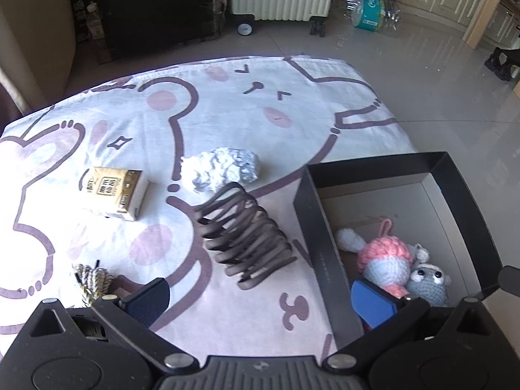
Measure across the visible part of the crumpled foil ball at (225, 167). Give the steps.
True span: about 8.4 cm
Edge pixels: (181, 182), (258, 157)
Span in pixels = sqrt((258 - 181)^2 + (182 - 157)^2) = 81 px
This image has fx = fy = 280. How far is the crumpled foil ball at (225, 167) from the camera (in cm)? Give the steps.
Depth = focal length * true span / span in pixels = 280 * 8.4 / 81 = 29.0 cm
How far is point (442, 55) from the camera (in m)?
0.947
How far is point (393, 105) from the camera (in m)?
0.681
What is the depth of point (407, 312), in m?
0.080
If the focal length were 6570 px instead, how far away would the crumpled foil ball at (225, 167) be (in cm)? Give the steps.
Depth = focal length * true span / span in pixels = 6570 * 8.4 / 81 = 681.3 cm
